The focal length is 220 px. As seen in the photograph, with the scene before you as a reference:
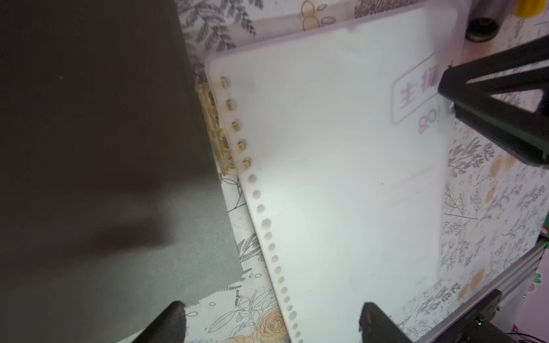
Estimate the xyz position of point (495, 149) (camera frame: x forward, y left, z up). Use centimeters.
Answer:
(25.6, -25.7, 2.4)

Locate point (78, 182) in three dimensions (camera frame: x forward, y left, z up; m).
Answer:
(0.099, 0.086, -0.005)

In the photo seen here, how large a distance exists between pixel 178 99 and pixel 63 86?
4.1cm

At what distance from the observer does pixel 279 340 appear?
182mm

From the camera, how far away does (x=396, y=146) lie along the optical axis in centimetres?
18.0

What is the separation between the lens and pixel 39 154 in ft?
0.301

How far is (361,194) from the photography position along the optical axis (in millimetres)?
176

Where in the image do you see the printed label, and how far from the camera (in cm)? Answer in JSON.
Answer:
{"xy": [416, 93], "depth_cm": 17.4}

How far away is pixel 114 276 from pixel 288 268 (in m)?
0.106

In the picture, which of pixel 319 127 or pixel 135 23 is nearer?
pixel 135 23

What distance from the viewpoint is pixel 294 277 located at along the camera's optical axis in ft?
0.551

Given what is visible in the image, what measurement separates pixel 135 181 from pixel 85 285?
0.056m

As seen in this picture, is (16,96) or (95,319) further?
(95,319)

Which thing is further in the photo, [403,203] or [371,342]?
[403,203]

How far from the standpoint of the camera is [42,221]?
0.318ft

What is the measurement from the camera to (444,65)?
18.0cm

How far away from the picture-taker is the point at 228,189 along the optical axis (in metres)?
0.130

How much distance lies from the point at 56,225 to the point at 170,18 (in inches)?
3.87
